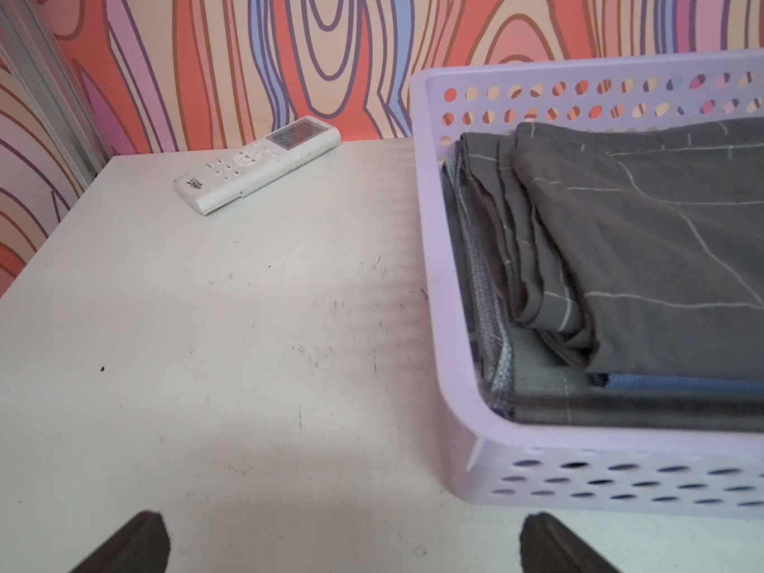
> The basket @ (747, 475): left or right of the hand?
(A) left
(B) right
(B)
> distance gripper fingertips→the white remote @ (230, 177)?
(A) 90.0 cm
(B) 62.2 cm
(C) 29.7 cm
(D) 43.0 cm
(C)
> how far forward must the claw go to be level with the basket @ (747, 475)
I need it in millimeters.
21 mm
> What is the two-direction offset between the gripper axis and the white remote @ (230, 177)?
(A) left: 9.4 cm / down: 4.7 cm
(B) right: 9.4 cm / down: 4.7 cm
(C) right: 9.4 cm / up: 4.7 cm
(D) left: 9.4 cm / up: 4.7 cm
(D)
